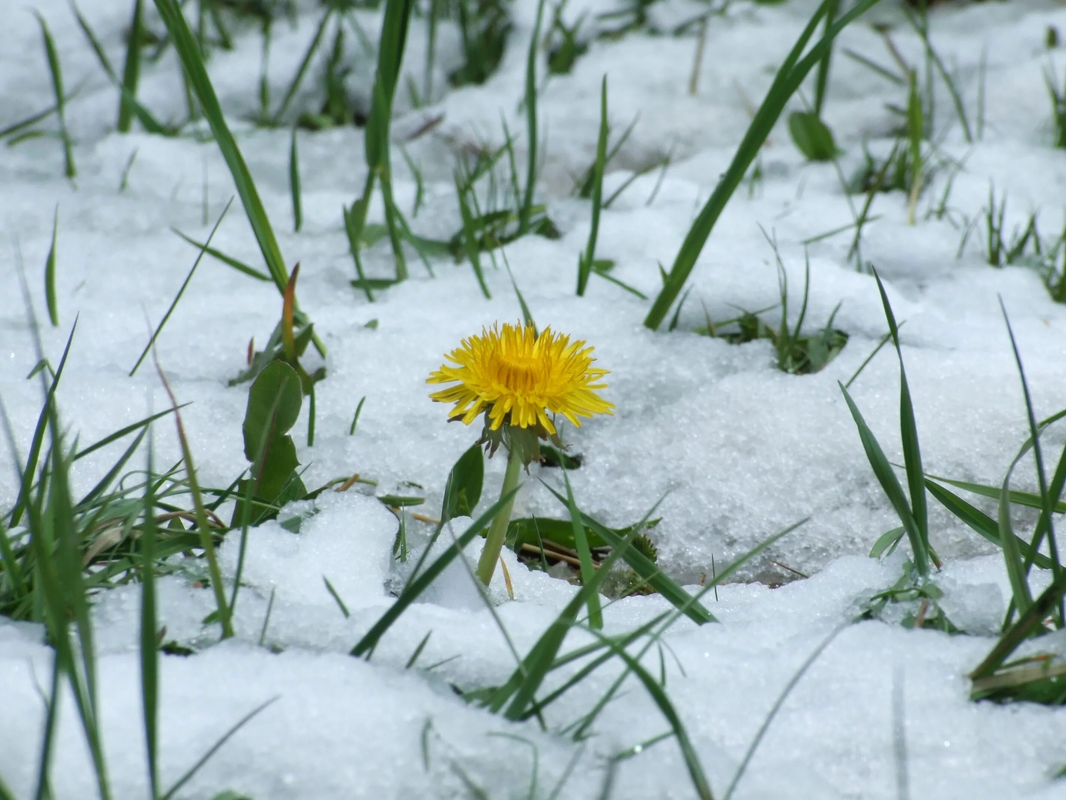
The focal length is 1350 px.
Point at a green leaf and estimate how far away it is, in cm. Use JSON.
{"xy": [887, 478], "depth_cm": 31.4}
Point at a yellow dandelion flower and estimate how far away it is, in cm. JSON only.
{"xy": [520, 379], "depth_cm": 31.0}
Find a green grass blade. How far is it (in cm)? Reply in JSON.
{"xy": [1044, 496], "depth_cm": 27.7}
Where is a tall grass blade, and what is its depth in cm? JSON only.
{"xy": [909, 438], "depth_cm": 30.9}
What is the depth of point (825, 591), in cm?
31.8
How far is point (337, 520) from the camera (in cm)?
33.6
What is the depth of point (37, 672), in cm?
27.3
